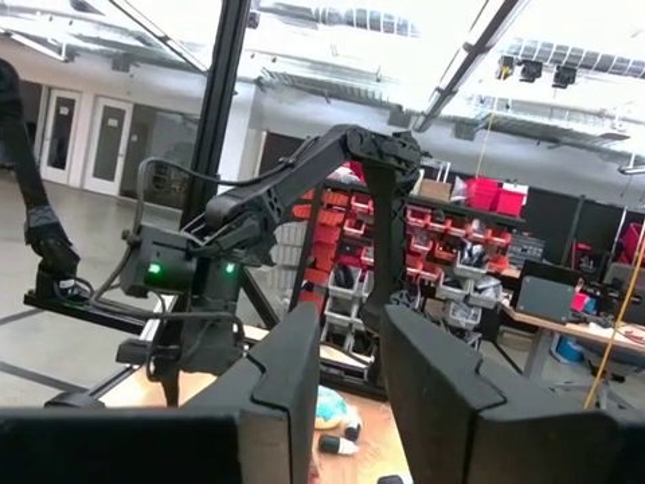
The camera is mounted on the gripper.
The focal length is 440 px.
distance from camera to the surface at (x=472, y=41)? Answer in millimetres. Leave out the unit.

2782

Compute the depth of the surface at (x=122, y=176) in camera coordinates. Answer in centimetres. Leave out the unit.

516.5

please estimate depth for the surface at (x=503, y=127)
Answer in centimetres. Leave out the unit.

472.3

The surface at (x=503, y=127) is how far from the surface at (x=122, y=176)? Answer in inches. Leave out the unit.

173.3

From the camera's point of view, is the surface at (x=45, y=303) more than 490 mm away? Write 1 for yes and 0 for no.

1

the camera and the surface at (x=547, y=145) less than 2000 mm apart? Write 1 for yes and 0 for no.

0

